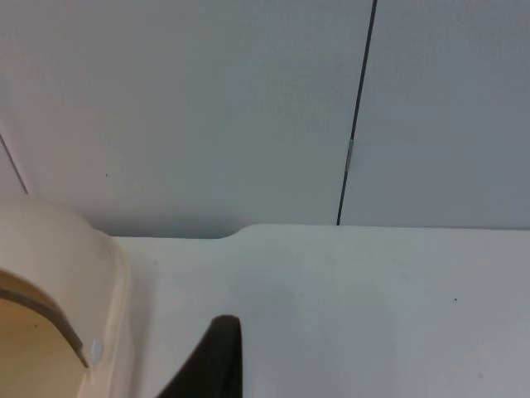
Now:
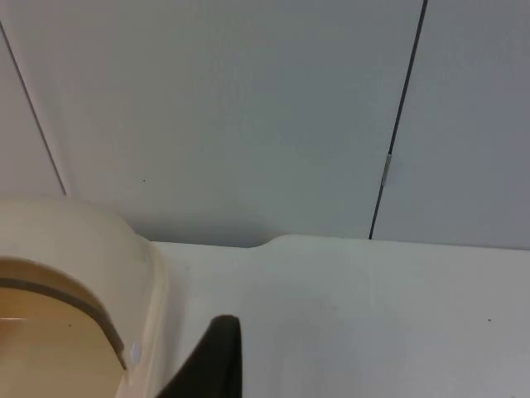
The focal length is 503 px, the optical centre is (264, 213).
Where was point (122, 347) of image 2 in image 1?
[81, 344]
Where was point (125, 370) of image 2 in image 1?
[86, 368]
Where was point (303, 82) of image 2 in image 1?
[261, 70]
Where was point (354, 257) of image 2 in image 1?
[321, 244]
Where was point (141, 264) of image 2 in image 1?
[100, 260]
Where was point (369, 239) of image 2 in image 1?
[337, 225]
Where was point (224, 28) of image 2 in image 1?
[177, 17]
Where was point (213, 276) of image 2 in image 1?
[181, 269]
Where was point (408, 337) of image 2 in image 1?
[376, 320]
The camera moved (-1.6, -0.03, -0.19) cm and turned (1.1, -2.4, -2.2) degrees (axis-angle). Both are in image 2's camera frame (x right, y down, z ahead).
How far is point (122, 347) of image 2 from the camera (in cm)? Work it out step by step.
Match in image 1: (81, 344)
Lens distortion: small
Without the rotation = (81, 344) rotated by (-1.1, 2.4, 2.2) degrees = (99, 346)
Shift in x = 99 - 122 = -23 px
Pixels from centre = 99 - 264 = -165 px
Depth = (focal length · move right - pixels from centre · move ahead) / shift = (503 · (-1.6) - (-165) · (-0.19)) / (-23) = (-804.8 - 31.35) / (-23) = -836.15 / (-23) = 36.4 cm
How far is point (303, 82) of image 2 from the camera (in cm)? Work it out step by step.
Match in image 1: (261, 70)
Lens distortion: small
Without the rotation = (261, 70) rotated by (-1.1, 2.4, 2.2) degrees = (287, 81)
Shift in x = 287 - 303 = -16 px
Pixels from centre = 287 - 264 = 23 px
Depth = (focal length · move right - pixels from centre · move ahead) / shift = (503 · (-1.6) - 23 · (-0.19)) / (-16) = (-804.8 - (-4.37)) / (-16) = -800.43 / (-16) = 50.0 cm
